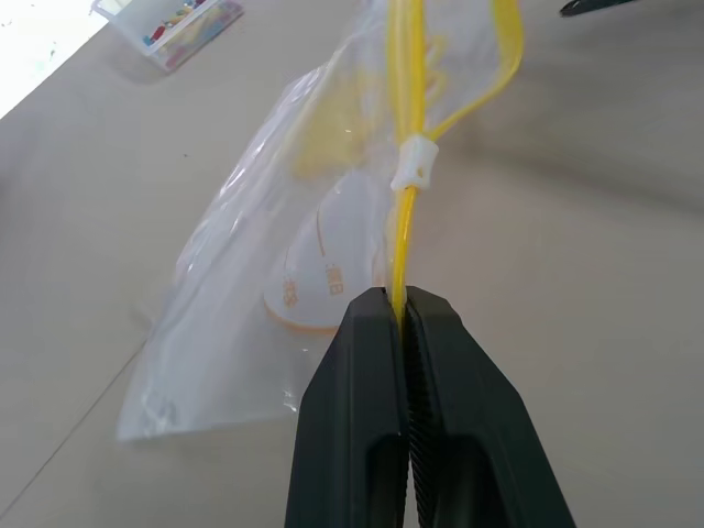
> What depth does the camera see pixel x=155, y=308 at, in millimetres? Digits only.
216
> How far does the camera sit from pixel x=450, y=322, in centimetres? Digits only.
7.5
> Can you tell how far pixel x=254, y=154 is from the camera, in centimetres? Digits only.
24.5
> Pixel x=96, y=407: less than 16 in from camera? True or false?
true
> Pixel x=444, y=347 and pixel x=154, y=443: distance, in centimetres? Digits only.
15.7
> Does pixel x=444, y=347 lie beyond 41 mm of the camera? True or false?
true
